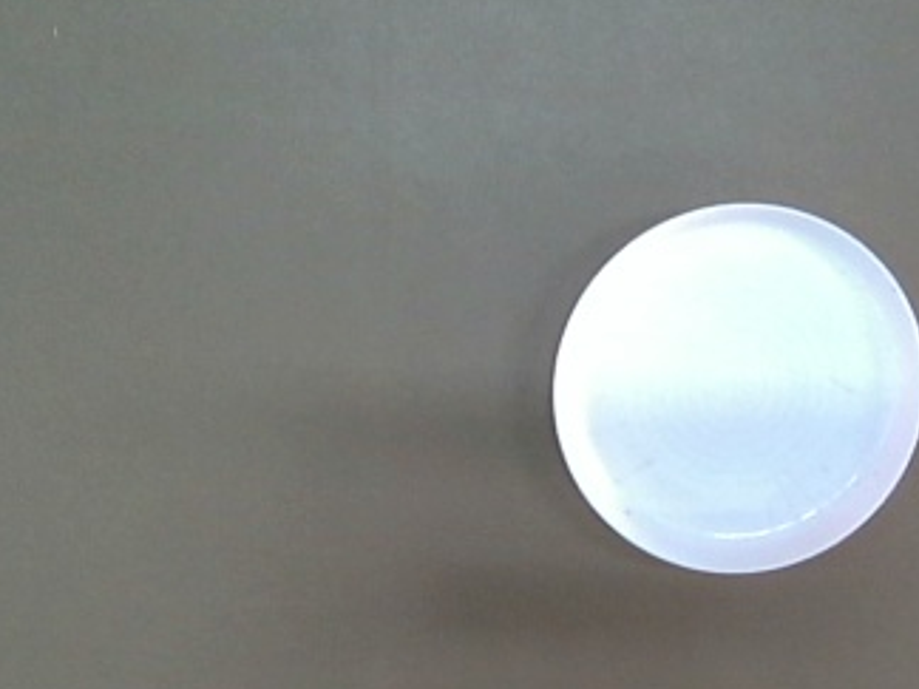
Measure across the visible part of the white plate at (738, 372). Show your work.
Physical size ~ 18.3 cm
Opposite edges: (740, 205), (740, 571)
Size in the image = 571 - 205 = 366 px
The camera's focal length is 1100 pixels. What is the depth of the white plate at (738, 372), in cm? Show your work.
Distance from the camera = focal length * physical size / size in the image = 1100 * 18.3 / 366 = 55.0 cm
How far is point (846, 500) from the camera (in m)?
0.56
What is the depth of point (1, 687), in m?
0.59
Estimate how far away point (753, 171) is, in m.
0.54
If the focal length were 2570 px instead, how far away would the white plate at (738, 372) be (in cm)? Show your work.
Distance from the camera = focal length * physical size / size in the image = 2570 * 18.3 / 366 = 128.5 cm
